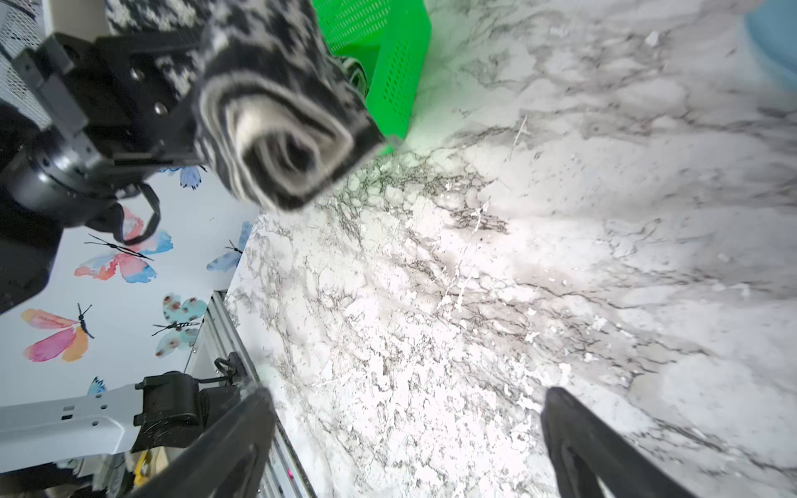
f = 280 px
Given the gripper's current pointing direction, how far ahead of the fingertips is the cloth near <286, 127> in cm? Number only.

8.7

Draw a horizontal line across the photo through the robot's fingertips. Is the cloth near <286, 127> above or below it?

above

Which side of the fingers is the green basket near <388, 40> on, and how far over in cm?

1.6 to the left

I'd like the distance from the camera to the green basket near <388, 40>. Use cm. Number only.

30.6

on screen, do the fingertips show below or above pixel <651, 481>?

above

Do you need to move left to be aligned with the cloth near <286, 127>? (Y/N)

Y

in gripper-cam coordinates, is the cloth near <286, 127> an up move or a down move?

up

